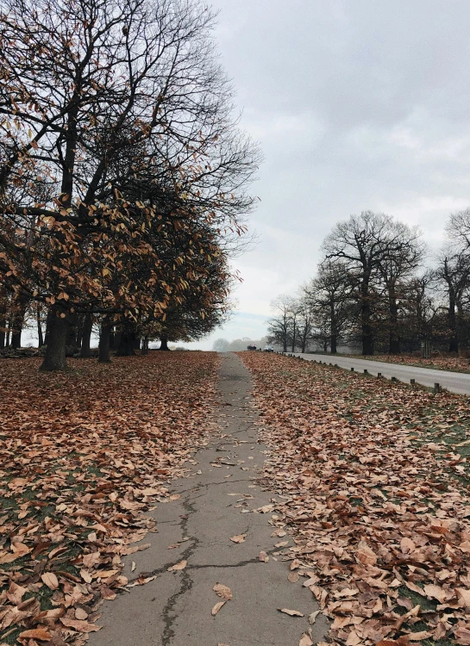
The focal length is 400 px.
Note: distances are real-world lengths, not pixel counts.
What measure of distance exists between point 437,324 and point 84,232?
36.6 metres

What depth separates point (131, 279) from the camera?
37.5ft

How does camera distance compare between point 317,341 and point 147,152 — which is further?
point 317,341

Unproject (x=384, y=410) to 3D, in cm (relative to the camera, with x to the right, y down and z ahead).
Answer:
(362, 212, 962)

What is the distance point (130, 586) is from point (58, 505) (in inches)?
71.7

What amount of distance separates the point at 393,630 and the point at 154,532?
2.37 meters

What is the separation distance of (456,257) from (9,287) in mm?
39256

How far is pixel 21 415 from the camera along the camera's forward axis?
8.35 m

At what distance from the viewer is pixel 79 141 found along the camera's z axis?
8938mm

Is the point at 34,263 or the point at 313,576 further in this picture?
the point at 34,263

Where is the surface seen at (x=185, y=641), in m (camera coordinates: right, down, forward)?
(-0.32, 2.06, 2.56)

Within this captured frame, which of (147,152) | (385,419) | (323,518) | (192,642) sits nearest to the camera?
(192,642)

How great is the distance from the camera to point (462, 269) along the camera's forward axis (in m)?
36.3

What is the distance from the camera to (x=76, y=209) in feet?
27.0

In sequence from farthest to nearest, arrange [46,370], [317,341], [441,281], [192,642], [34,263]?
1. [317,341]
2. [441,281]
3. [46,370]
4. [34,263]
5. [192,642]

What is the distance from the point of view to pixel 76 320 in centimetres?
2472

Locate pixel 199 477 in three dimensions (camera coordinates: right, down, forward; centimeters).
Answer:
(-51, 224, 573)

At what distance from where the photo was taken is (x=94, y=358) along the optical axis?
25.1 metres

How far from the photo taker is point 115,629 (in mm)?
2678

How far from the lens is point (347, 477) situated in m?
5.35

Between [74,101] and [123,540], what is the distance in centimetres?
883

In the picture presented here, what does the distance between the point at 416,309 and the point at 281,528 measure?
37.6 m

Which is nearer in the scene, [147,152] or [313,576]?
[313,576]
